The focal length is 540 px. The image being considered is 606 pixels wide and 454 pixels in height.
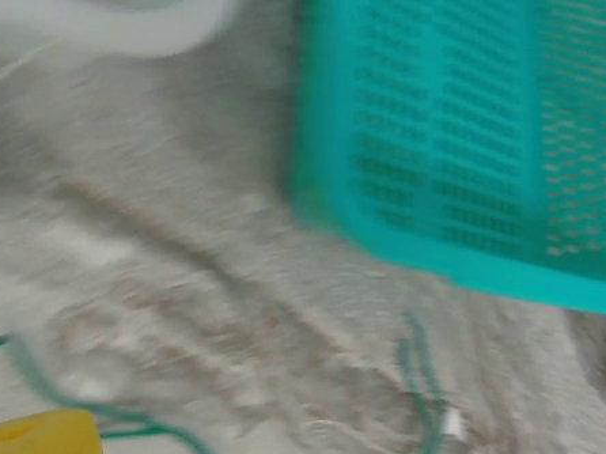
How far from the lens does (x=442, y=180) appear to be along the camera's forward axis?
34.6 cm

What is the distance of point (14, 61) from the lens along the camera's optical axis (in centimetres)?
24.6

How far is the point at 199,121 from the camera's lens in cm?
28.2

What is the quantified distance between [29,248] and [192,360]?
0.085 m

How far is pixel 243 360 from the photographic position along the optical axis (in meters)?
0.265

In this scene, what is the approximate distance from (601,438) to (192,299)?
0.320m

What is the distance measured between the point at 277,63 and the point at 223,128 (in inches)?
2.19

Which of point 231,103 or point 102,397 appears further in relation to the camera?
point 231,103

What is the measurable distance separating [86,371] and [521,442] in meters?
0.269

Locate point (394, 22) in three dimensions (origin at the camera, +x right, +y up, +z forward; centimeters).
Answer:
(6.2, 13.7, 35.6)

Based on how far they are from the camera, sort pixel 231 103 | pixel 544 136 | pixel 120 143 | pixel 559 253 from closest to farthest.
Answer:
pixel 120 143 < pixel 231 103 < pixel 559 253 < pixel 544 136

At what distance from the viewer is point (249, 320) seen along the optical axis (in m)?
0.271

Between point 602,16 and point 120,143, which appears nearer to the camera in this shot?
point 120,143

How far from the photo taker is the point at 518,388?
34.4 centimetres

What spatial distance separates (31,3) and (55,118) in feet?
0.348

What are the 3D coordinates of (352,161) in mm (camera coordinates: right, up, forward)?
(18, 23, 189)

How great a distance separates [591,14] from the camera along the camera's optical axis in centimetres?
37.9

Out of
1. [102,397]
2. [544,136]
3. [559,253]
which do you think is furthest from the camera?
[544,136]

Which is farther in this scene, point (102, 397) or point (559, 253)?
point (559, 253)

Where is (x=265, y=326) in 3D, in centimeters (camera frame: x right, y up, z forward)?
(-1.9, -5.1, 27.4)

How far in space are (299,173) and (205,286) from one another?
0.260 feet

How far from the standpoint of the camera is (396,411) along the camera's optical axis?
11.72 inches

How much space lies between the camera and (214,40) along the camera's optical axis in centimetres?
29.5
